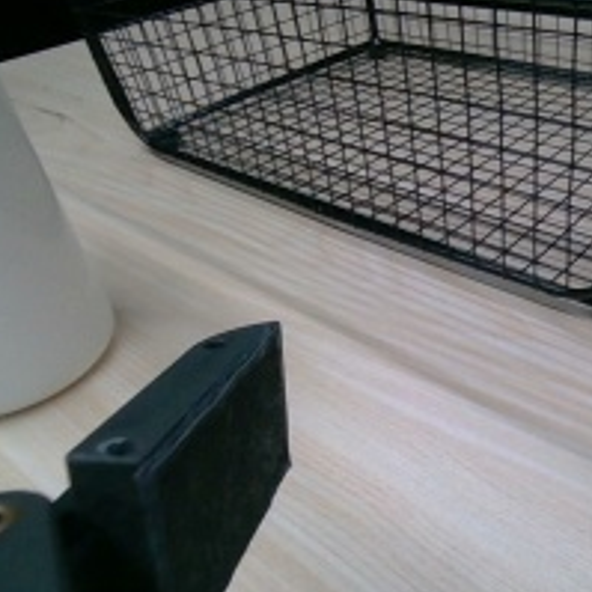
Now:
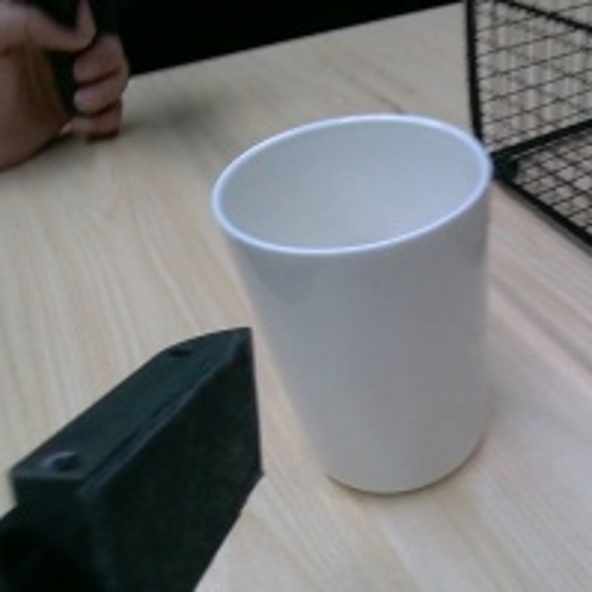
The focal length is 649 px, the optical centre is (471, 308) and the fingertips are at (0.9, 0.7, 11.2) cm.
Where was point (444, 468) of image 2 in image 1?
[67, 379]
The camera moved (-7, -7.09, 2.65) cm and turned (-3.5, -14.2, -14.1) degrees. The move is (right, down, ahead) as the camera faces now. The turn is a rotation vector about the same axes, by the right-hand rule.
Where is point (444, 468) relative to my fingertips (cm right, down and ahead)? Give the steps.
Match in image 1: (67, 379)
Lens distortion: small
With the camera's turn undone = (67, 379) rotated by (3.5, 14.2, 14.1) degrees = (263, 263)
Disparity in y = 263 - 468 = -205 px
Pixels from centre = 263 - 308 = -45 px
Depth = (focal length · move down - pixels from centre · move ahead) / disparity = (649 · (-7.09) - (-45) · 2.65) / (-205) = (-4601.41 - (-119.25)) / (-205) = -4482.16 / (-205) = 21.9 cm
Right of the camera = (x - centre x) · depth / focal length = (444 - 471) · 21.9 / 649 = -0.9 cm
Down from the camera = (y - centre y) · depth / focal length = (468 - 308) · 21.9 / 649 = 5.4 cm
Offset = (right, down, depth) - fingertips = (-0.9, 5.4, 21.9) - (0.9, 0.7, 11.2) = (-1.8, 4.7, 10.7) cm
Between the fingers? no
